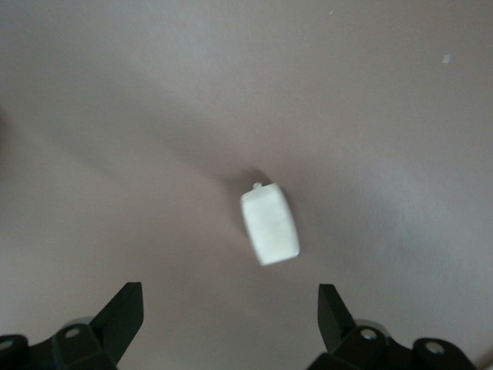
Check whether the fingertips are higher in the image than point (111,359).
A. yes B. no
A.
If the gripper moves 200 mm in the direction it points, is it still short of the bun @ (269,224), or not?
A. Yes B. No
B.
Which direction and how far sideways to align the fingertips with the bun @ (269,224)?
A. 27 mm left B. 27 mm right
B.
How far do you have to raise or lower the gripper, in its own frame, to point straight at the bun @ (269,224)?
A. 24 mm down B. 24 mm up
B.
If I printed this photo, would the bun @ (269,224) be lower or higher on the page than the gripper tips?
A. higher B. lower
A.
